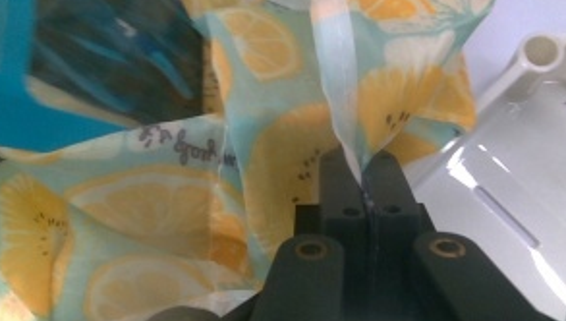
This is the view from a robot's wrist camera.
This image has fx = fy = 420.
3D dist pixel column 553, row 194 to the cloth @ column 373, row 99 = 5.1 inches
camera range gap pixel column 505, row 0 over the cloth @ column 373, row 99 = 3.9 inches
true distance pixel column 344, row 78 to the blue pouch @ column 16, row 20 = 2.6 inches
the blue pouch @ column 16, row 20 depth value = 3.3 inches
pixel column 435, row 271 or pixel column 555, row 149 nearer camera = Pixel column 435, row 271
